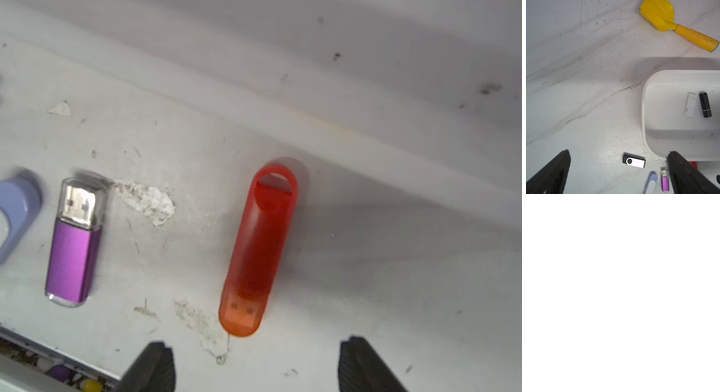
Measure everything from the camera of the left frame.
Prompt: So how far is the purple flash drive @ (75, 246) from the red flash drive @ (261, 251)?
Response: About 7.5 centimeters, straight-line.

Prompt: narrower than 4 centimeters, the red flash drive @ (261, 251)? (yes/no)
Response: yes

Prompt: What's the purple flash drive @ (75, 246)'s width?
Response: My estimate is 1.8 centimeters.

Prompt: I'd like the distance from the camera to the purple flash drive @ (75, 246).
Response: Somewhere near 13.6 centimeters.

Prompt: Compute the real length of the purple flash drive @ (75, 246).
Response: I'd say 5.3 centimeters.

